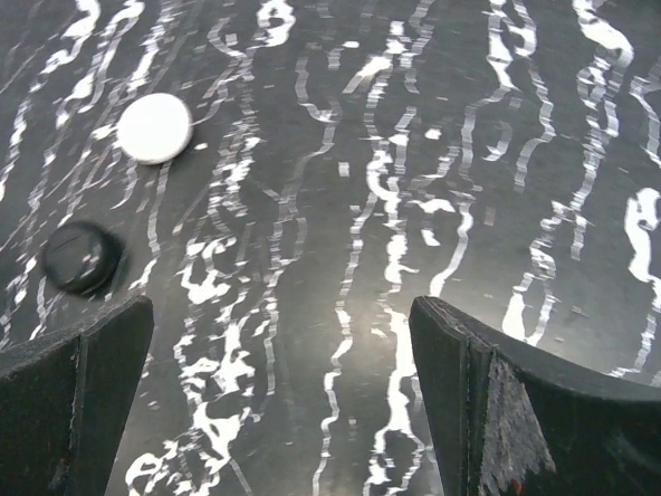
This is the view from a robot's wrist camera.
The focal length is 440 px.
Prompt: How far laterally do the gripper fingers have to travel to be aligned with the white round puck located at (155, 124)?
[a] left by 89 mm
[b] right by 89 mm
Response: [a] left by 89 mm

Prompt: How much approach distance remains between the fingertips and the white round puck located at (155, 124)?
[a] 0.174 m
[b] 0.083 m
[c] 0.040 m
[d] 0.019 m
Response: [a] 0.174 m

